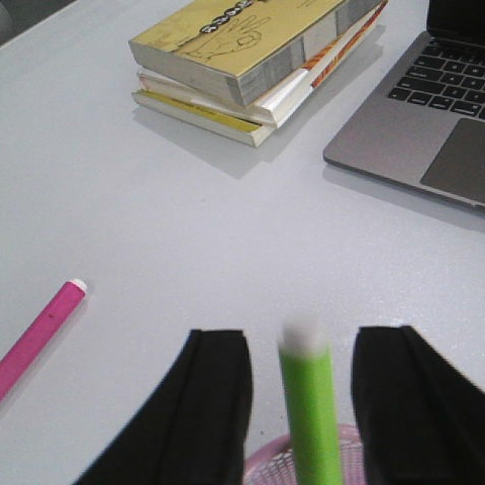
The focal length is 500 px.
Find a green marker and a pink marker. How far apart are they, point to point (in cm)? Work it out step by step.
Green marker: pixel (303, 333), depth: about 30.9 cm
Pink marker: pixel (46, 323), depth: about 32.4 cm
Difference across the image: about 16.6 cm
Depth difference = 32.4 - 30.9 = 1.5 cm
Straight-line distance = sqrt(difference across the image^2 + depth difference^2) = sqrt(16.6^2 + 1.5^2) = 16.7 cm
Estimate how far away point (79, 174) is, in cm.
44.4
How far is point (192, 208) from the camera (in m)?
0.398
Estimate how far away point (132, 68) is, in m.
0.555
